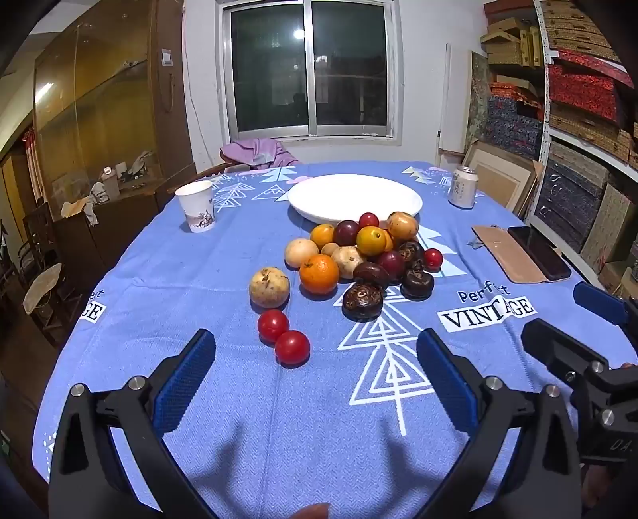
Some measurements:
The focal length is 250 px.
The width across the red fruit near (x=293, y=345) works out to 3 centimetres.
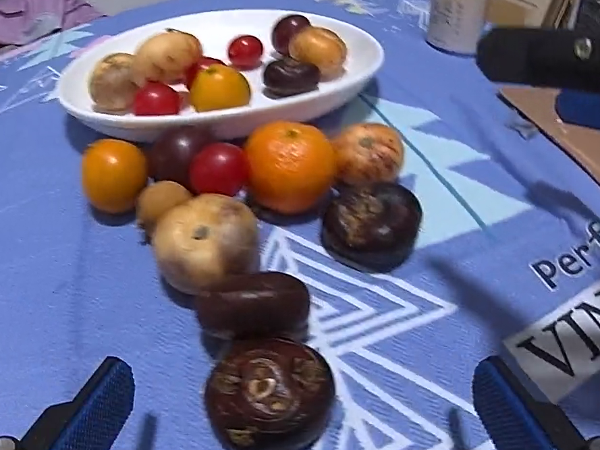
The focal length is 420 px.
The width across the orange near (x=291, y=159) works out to 4 centimetres.
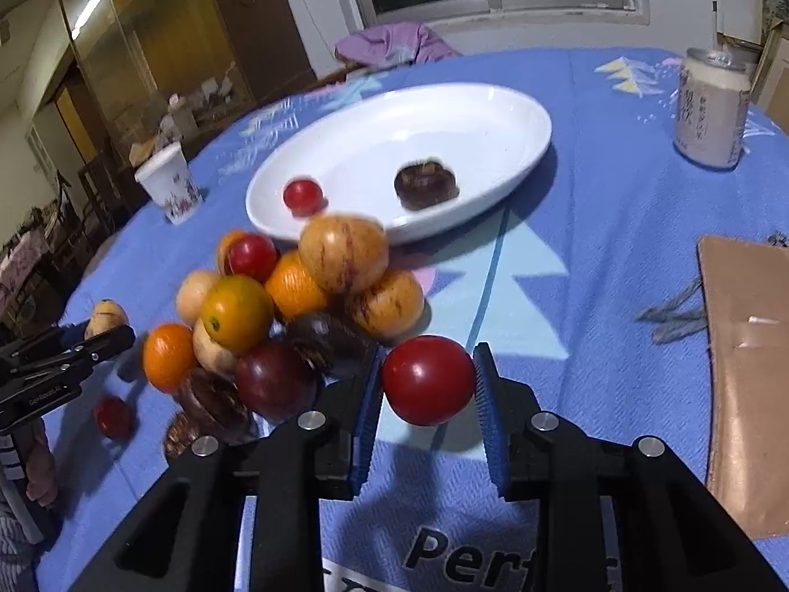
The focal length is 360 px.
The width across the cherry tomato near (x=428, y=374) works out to 3 centimetres.
